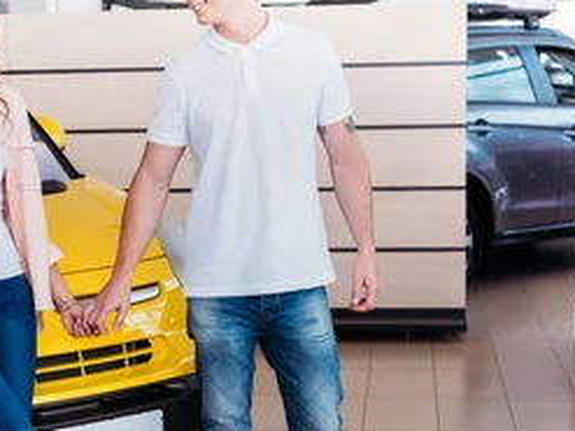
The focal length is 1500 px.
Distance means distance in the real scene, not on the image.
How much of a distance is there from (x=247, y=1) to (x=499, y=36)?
519 centimetres

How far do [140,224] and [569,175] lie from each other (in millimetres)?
5307

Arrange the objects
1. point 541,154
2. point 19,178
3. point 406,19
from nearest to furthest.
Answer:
1. point 19,178
2. point 406,19
3. point 541,154

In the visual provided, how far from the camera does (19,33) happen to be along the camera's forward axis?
6.62 m

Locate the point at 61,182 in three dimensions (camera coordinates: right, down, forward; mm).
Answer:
(-616, -89, 4075)

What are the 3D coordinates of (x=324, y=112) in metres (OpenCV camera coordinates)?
(0.08, -0.22, 3.27)

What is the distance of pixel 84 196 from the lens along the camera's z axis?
13.0ft

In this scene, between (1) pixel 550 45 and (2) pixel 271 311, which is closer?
(2) pixel 271 311

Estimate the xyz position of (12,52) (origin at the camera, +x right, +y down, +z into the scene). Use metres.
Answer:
(-1.22, -0.73, 6.65)

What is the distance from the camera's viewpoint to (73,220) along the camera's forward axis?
12.3 ft

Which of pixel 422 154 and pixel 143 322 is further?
pixel 422 154

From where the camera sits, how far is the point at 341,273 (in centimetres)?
670

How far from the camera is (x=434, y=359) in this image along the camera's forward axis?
6230 mm

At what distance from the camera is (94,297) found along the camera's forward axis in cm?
339

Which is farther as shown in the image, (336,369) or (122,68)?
(122,68)

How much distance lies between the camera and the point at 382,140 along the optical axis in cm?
647

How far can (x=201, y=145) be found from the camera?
3.21 m

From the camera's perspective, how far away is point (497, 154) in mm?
7884

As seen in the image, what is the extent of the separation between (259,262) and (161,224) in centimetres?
80

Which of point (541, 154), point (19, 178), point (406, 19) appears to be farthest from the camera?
point (541, 154)

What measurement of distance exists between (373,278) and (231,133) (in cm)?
47

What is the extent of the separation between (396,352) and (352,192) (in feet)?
10.2

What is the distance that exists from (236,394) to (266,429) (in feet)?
5.80
